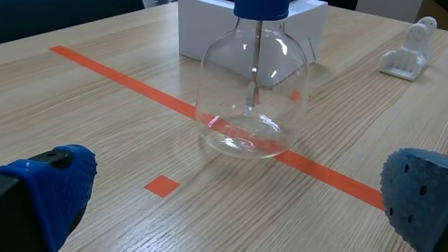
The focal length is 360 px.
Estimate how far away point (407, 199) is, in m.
0.095
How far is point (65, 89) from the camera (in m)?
0.396
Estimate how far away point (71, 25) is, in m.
0.609
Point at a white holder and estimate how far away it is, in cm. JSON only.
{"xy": [403, 64], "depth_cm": 45.2}
